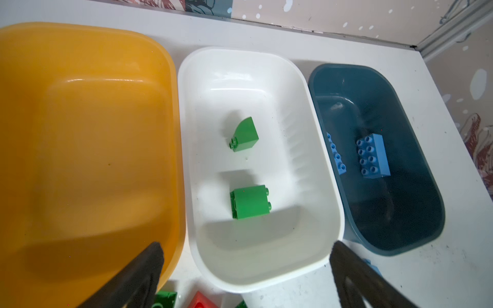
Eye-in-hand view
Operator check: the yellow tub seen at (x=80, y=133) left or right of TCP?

Left.

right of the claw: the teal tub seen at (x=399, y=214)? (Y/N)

Y.

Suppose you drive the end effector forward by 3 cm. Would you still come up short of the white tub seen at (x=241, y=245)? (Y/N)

Y.

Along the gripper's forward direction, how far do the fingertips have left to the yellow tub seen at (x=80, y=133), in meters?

0.129 m.

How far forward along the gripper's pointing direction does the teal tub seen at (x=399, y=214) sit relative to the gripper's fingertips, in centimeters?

13.5 cm.

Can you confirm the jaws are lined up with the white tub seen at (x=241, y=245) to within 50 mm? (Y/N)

N.

